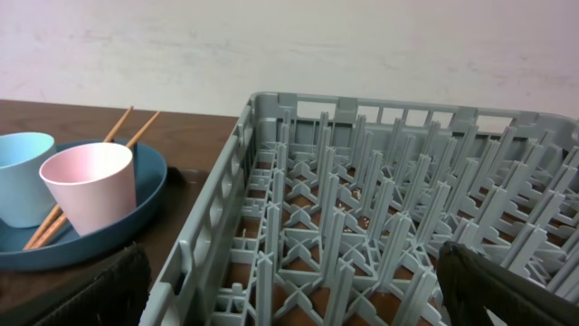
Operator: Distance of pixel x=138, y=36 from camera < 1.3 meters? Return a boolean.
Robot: true
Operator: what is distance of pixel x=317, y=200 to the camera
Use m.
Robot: 0.367
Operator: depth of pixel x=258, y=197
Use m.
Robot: 0.377
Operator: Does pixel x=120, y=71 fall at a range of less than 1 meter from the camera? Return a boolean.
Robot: true
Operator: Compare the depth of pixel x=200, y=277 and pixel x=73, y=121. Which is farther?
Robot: pixel x=73, y=121
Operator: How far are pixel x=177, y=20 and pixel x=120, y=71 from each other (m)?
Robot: 0.162
